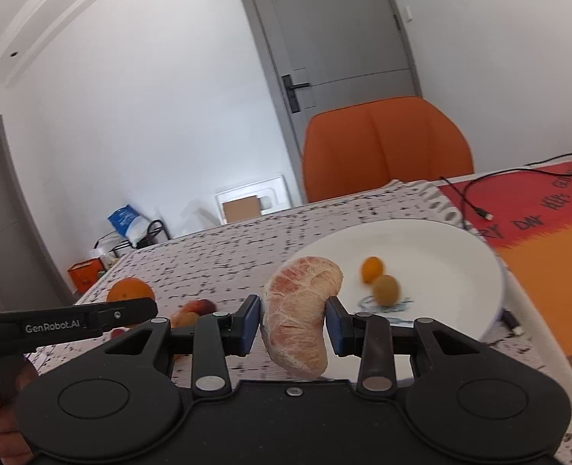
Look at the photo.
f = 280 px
Distance of pixel (444, 83) from the lens? Use m. -> 1.09 m
Compute the depth of pixel (421, 229) in camera coordinates. Use m. -> 0.27 m
What depth does the camera see pixel (90, 112) at? Use m. -> 1.62 m
Is pixel (427, 75) nearer to the point the photo was taken from than pixel (326, 106)? -> Yes
What's the distance to pixel (229, 53) from the camera position? Use m. -> 1.44 m
Kindly provide the distance between pixel (287, 148) and pixel (326, 106). Use m. -> 0.34 m
4 m — is pixel (287, 148) closer than that to the camera? -> Yes
